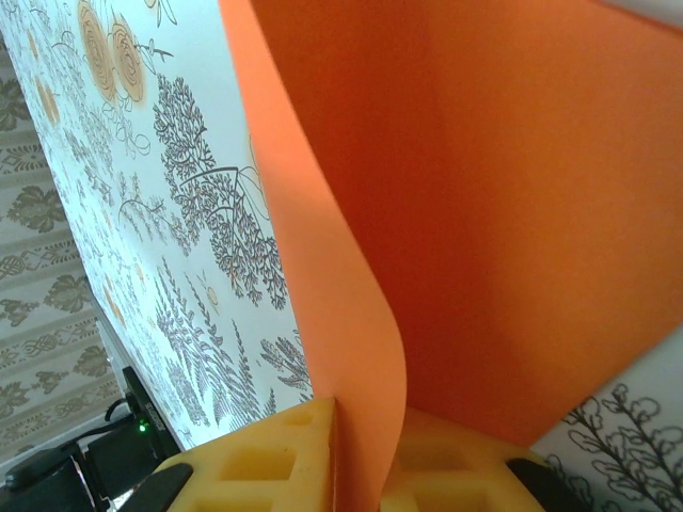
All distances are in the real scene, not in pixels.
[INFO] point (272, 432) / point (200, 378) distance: 171 mm.
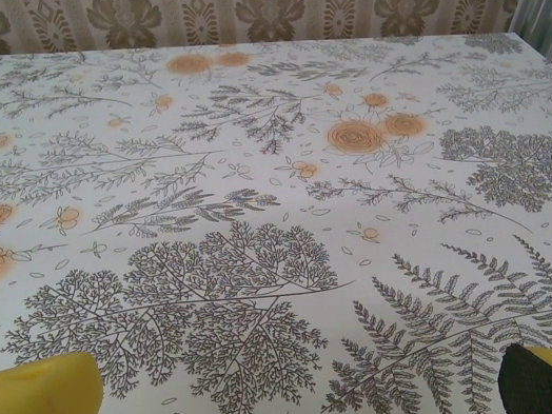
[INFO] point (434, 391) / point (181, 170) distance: 196 mm.
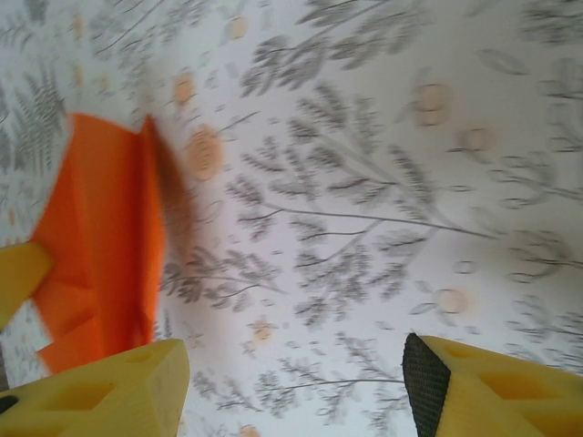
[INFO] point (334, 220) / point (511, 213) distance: 63 mm.
